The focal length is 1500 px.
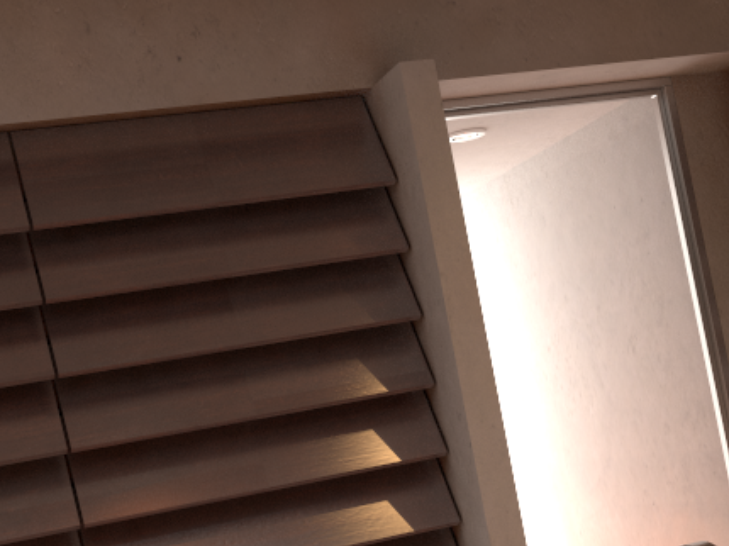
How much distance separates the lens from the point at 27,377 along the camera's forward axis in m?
3.79

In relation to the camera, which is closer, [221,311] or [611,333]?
[221,311]

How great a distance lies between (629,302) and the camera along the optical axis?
15.4ft

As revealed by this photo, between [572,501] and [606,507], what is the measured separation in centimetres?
12

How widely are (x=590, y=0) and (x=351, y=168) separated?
37.7 inches

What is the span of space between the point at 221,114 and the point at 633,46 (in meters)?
1.27

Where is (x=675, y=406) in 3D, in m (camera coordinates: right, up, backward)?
(0.98, -0.42, -4.69)

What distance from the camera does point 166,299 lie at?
4.01 meters

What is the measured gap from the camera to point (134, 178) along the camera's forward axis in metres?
4.00

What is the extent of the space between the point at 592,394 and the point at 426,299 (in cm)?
82

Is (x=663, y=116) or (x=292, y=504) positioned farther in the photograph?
(x=663, y=116)

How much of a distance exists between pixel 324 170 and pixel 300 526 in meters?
0.96

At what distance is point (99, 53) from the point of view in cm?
405

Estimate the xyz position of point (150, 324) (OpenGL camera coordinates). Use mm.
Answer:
(-553, -135, -3947)

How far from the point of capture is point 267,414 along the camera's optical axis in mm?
3948

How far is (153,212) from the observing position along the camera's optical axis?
3950 mm

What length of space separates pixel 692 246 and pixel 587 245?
0.37 metres

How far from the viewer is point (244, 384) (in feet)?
13.1

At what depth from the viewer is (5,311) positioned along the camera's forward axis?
3.91 meters

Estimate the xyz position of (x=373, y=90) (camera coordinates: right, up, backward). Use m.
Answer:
(0.03, 0.51, -4.25)
